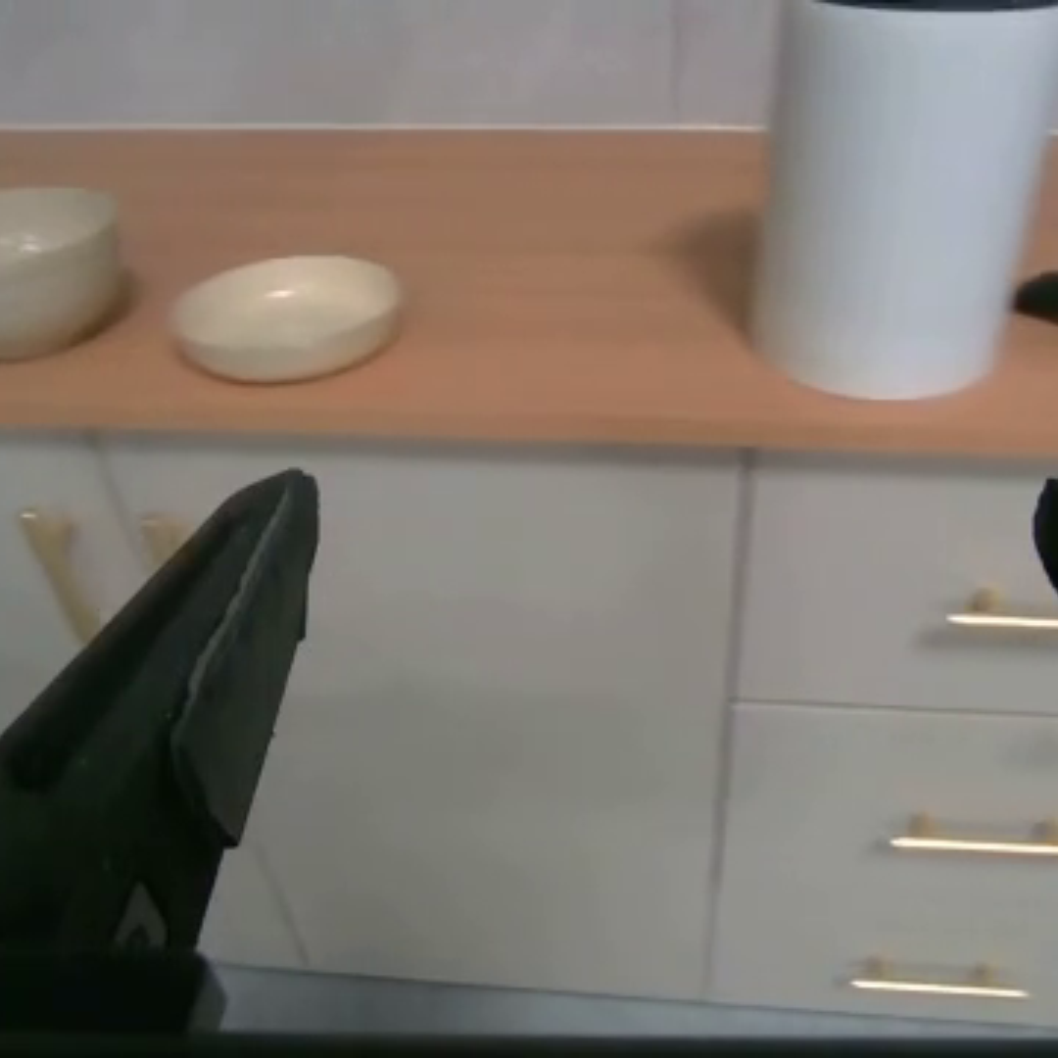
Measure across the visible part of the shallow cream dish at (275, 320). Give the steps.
True span ≈ 13.3 cm
Edge pixels: (168, 320), (398, 320)
Apparent span = 398 - 168 = 230 px
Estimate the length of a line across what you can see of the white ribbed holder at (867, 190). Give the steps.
True span ≈ 13.0 cm
Edge pixels: (772, 182), (1032, 205)
Apparent span = sqrt((1032 - 772)^2 + (205 - 182)^2) = 261 px
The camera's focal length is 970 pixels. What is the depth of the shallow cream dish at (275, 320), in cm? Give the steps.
Distance = focal length * true span / apparent span = 970 * 13.3 / 230 = 56.1 cm
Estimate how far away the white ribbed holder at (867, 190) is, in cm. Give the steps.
Distance = focal length * true span / apparent span = 970 * 13.0 / 261 = 48.3 cm
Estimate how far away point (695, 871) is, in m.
0.82
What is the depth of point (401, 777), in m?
0.77
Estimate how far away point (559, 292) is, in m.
0.62
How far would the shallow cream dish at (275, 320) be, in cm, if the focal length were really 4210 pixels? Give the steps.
Distance = focal length * true span / apparent span = 4210 * 13.3 / 230 = 243.4 cm
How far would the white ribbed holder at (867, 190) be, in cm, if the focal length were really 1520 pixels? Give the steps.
Distance = focal length * true span / apparent span = 1520 * 13.0 / 261 = 75.7 cm
